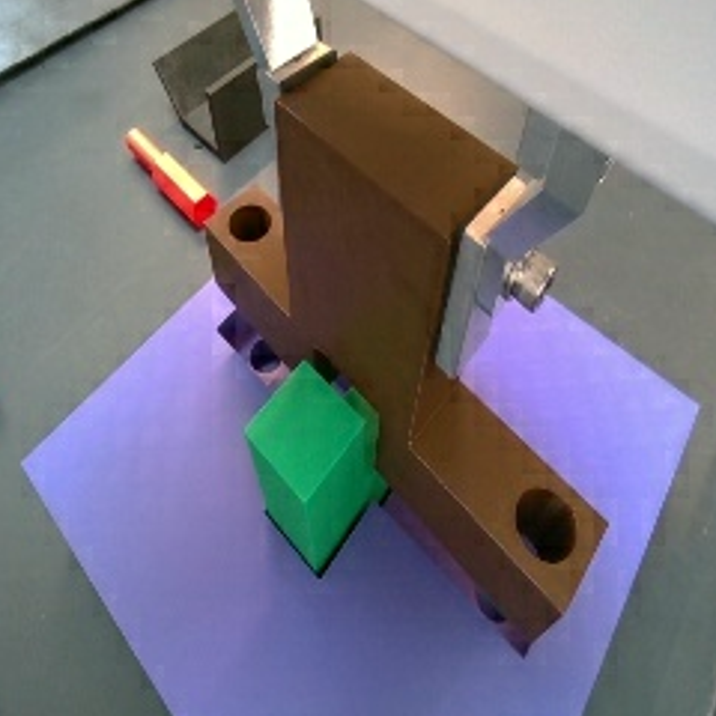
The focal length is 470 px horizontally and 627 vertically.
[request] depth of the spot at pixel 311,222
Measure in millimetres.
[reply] 151 millimetres
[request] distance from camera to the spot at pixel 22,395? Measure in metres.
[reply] 0.290 metres
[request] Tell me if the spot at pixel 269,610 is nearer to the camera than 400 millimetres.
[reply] Yes
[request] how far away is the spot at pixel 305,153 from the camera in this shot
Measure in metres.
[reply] 0.137 metres
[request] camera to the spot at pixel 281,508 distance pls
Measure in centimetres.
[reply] 17.5 centimetres
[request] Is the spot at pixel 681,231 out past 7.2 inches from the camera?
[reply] Yes
